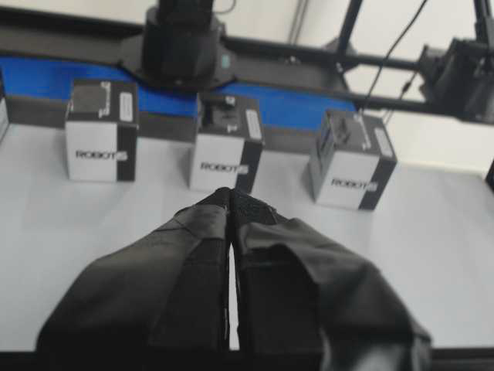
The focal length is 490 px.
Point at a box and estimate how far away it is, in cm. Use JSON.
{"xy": [102, 124], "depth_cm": 33.4}
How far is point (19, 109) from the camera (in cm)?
58.4
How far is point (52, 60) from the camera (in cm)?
79.6
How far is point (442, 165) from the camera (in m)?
2.209
